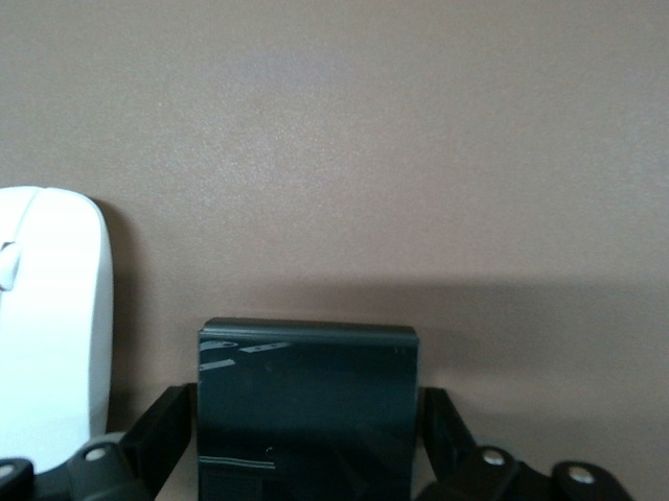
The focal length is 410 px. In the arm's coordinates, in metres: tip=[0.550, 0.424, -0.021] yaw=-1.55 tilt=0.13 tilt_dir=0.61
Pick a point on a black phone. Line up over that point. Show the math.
Black phone: pixel (308, 408)
Spot straight below the gripper: (310, 399)
Error right in the image ≈ 0.005 m
Error up in the image ≈ 0.010 m (measured in the arm's xy plane; from this camera angle, the point appears below the landing spot)
Image right, in the arm's axes = (cos(yaw), sin(yaw)) = (cos(-1.55), sin(-1.55)) = (0.021, -1.000)
Image up, in the arm's axes = (-sin(yaw), cos(yaw)) = (1.000, 0.021)
Move = error right × image right + error up × image up = 0.005 × (0.021, -1.000) + 0.010 × (1.000, 0.021) = (0.010, -0.005) m
New position = tip + move = (0.550, 0.424) + (0.010, -0.005) = (0.560, 0.419) m
Length of the move = √(0.010² + (-0.005)²) = 0.011 m
Lined up before the move (within 0.02 m)? 0.011 < 0.02, so yes
